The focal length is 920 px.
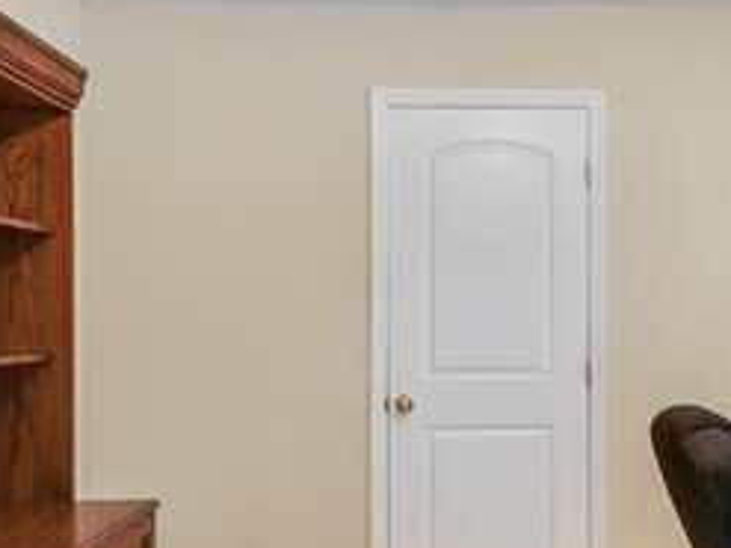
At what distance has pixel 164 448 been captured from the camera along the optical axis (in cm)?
352

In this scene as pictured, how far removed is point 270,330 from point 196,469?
587mm

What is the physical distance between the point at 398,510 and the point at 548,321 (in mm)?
909

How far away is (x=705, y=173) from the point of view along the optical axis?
337 cm

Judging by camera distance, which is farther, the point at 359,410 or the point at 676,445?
the point at 359,410

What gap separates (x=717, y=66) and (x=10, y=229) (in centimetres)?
247

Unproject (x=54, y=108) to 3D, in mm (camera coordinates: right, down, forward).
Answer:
(-788, -418, 2604)

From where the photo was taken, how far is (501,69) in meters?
3.47

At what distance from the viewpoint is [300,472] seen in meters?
3.46

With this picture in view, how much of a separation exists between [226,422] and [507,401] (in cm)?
105

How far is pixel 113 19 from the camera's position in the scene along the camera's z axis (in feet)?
12.0

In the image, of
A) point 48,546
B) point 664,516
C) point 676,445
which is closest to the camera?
point 676,445

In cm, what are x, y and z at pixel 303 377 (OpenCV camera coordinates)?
(-22, 40, 348)

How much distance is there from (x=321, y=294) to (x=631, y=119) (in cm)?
134

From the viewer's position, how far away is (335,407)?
3.45 meters

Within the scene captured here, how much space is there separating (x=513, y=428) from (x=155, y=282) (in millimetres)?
1433

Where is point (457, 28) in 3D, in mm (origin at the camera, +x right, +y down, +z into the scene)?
(360, -902, 3500)

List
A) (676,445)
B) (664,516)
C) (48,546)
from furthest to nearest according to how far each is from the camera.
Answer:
(664,516), (48,546), (676,445)

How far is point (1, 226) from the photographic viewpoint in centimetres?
253

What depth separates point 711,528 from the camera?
1147mm

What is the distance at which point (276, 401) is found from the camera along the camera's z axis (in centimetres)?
348

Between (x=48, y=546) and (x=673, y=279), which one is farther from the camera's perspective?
(x=673, y=279)
